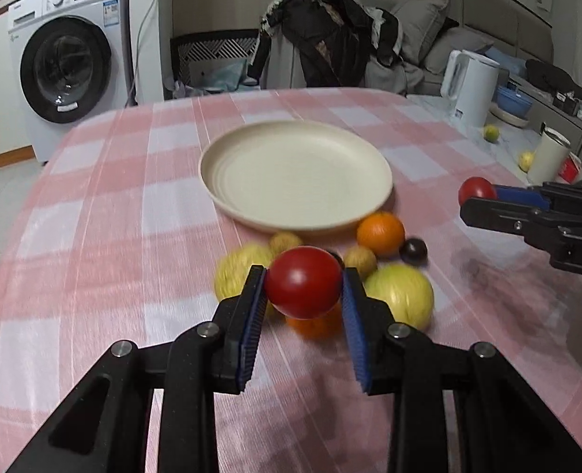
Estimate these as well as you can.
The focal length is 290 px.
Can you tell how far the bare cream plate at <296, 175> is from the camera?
30.3 cm

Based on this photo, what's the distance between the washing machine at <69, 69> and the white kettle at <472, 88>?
168.3 cm

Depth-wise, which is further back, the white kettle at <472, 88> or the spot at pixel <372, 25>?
the spot at pixel <372, 25>

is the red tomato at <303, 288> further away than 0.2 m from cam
no

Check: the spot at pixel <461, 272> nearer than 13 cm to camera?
no

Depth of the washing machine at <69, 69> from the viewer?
91.4 cm

